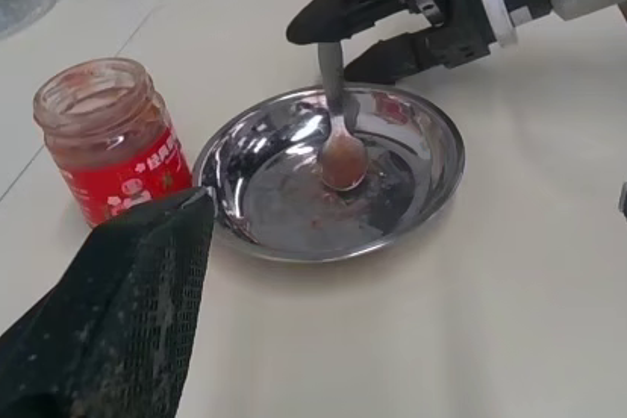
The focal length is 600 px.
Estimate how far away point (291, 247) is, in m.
0.29
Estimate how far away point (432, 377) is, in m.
0.24
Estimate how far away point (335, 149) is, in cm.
34.2
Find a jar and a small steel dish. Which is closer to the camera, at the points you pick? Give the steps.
Jar: pixel (100, 111), depth ≈ 28.7 cm
Small steel dish: pixel (277, 212), depth ≈ 31.9 cm
Compare the depths: 28.7 < 31.9
Answer: jar
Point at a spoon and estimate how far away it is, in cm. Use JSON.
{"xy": [343, 156], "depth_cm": 33.8}
